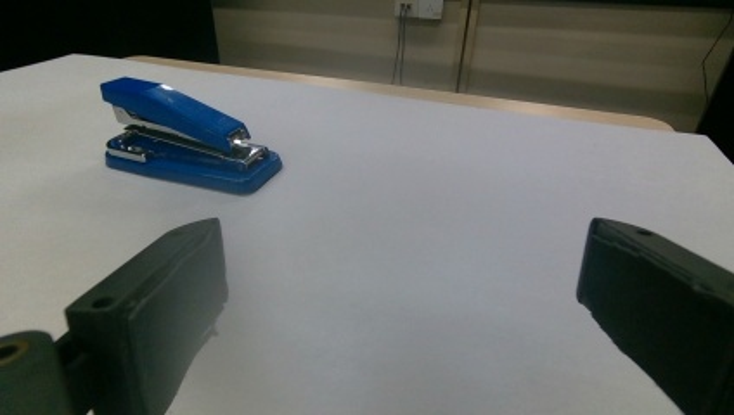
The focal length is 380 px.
Query: How long is the blue stapler in actual size (inches)? Answer in JSON.
Result: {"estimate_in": 4.8}
Query: If I'm looking through this camera, how far away is the blue stapler (inches)? Answer in JSON.
Result: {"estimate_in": 10.5}
Query: how wide the blue stapler is (inches)? Answer in JSON.
Result: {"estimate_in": 2.3}
